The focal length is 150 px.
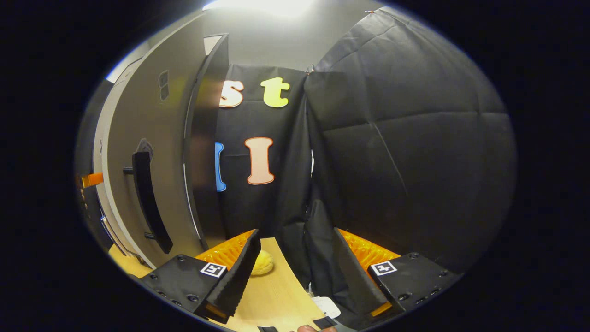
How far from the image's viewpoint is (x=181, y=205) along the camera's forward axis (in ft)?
0.786

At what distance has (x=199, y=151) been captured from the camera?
31.3 cm

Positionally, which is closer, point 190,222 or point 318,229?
point 190,222

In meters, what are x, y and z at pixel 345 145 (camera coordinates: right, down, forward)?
(0.182, -0.101, 0.519)

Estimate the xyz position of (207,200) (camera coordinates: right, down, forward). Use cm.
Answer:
(-26.2, 10.3, 36.9)

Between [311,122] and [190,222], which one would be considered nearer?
[190,222]

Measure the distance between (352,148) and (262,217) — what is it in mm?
641

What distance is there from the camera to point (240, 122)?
2.378ft

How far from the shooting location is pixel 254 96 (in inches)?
29.82

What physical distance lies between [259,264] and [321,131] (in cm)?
69.5

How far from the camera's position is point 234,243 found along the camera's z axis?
4.25 inches

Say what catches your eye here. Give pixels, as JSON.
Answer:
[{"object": "wooden table", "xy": [272, 295]}]

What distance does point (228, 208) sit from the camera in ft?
2.308

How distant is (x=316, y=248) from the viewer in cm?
73.9

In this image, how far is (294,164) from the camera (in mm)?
856

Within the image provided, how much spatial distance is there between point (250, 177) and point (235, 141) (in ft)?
0.744

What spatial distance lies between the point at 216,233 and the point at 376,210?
0.540 metres

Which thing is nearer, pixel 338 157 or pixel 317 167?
pixel 338 157
